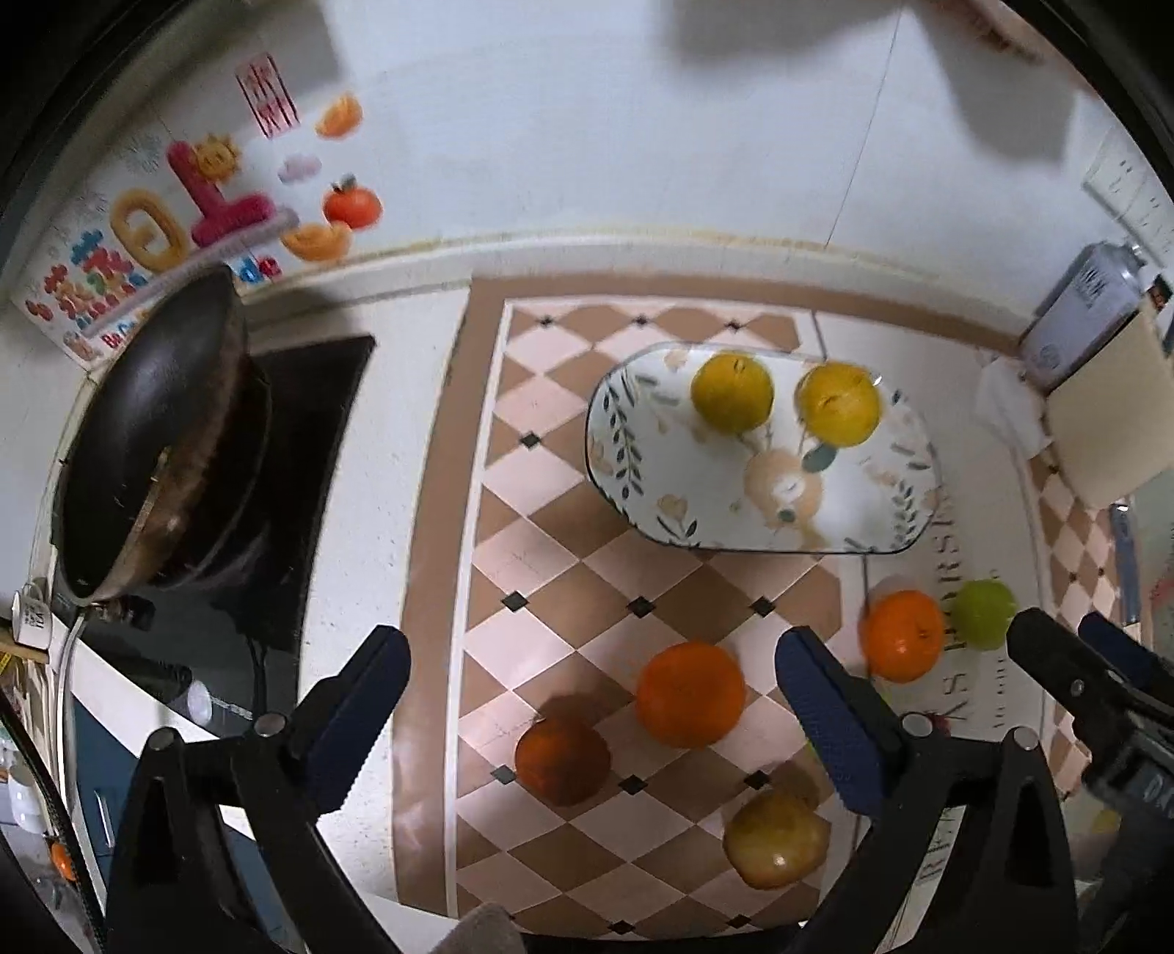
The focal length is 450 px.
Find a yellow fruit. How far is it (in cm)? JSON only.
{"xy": [731, 392], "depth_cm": 27.5}
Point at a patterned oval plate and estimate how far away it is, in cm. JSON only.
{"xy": [768, 488], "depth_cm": 30.2}
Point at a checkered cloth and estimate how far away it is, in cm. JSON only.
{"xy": [572, 601], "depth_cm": 29.1}
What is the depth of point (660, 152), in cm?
27.4
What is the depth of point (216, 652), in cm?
28.2
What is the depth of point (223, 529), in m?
0.261
